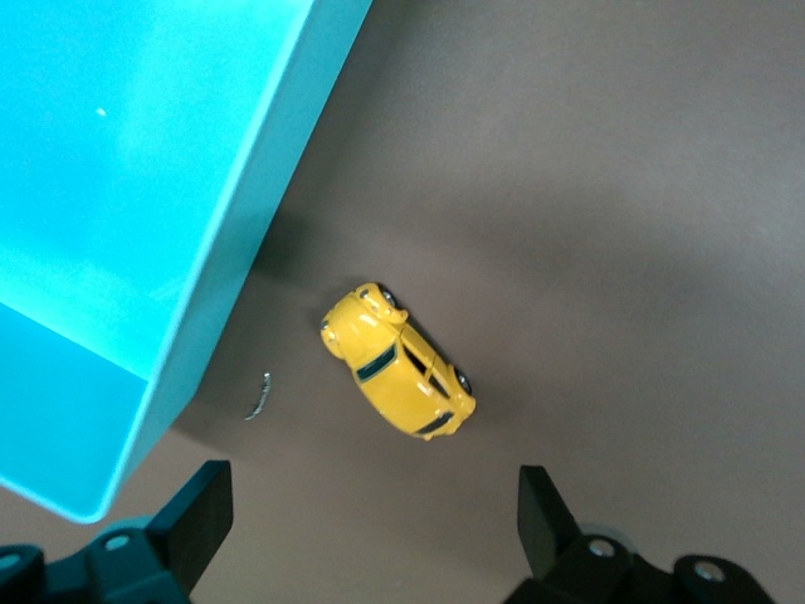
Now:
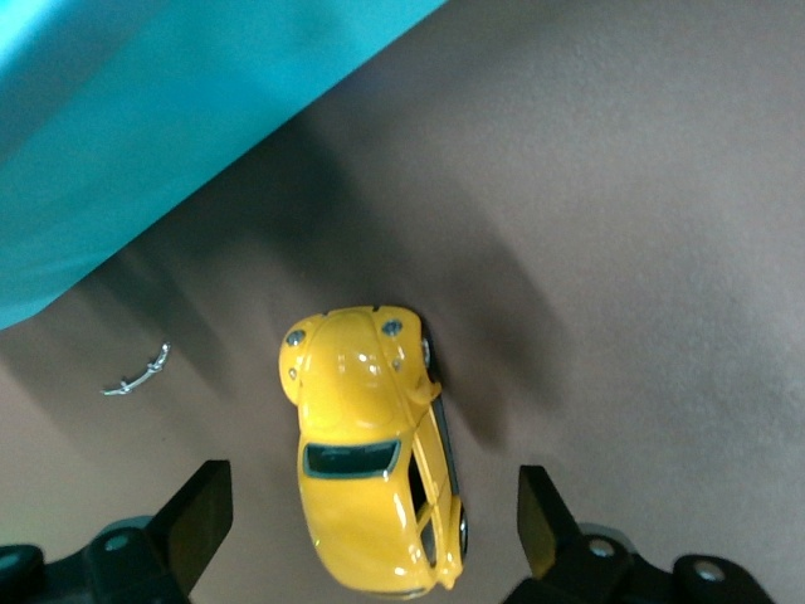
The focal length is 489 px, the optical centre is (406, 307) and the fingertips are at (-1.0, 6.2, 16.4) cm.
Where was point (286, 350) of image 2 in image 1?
[323, 332]
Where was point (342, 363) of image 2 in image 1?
[352, 324]
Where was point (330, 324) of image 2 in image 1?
[336, 310]
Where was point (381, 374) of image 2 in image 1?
[371, 318]
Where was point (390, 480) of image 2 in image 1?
[399, 362]
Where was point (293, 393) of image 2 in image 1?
[336, 351]
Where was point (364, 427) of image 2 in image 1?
[376, 346]
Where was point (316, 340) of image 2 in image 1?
[334, 320]
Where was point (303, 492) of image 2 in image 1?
[364, 391]
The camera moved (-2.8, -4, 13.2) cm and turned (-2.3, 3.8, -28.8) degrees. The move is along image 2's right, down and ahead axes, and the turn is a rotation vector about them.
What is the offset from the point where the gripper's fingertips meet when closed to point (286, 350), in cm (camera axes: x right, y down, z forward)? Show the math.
Same point in image 1: (323, 332)
Lens distortion: small
Without the rotation = (323, 332) rotated by (2.3, -3.8, 28.8) degrees = (294, 262)
Disparity in y = 262 − 350 = -88 px
Pixels from centre = 262 − 307 = -45 px
Depth = (focal length × move down − pixels from centre × move ahead) ÷ disparity = (489 × (-4) − (-45) × 13.2) ÷ (-88) = (-1956 − (-594)) ÷ (-88) = -1362 ÷ (-88) = 15.5 cm
Right of the camera = (x − centre x) × depth ÷ focal length = (286 − 406) × 15.5 ÷ 489 = -3.8 cm
Down from the camera = (y − centre y) × depth ÷ focal length = (350 − 307) × 15.5 ÷ 489 = 1.4 cm
Offset = (right, down, depth) − fingertips = (-3.8, 1.4, 15.5) − (-1.0, 6.2, 16.4) = (-2.8, -4.8, -0.9) cm
Between the fingers? no
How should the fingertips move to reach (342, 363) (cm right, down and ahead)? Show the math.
Same point in image 1: (352, 324)
Lens distortion: small
Without the rotation = (352, 324) rotated by (2.3, -3.8, 28.8) degrees = (324, 269)
Disparity in y = 269 − 363 = -94 px
Pixels from centre = 269 − 307 = -38 px
Depth = (focal length × move down − pixels from centre × move ahead) ÷ disparity = (489 × (-4) − (-38) × 13.2) ÷ (-94) = (-1956 − (-501.6)) ÷ (-94) = -1454.4 ÷ (-94) = 15.5 cm
Right of the camera = (x − centre x) × depth ÷ focal length = (342 − 406) × 15.5 ÷ 489 = -2.0 cm
Down from the camera = (y − centre y) × depth ÷ focal length = (363 − 307) × 15.5 ÷ 489 = 1.8 cm
Offset = (right, down, depth) − fingertips = (-2.0, 1.8, 15.5) − (-1.0, 6.2, 16.4) = (-1.0, -4.4, -0.9) cm
Between the fingers? no
